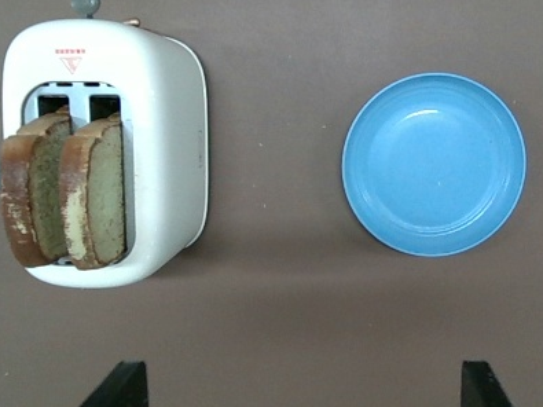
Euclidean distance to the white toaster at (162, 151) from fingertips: 12.6 inches
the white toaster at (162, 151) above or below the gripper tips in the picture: above
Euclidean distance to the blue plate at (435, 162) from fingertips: 17.7 inches
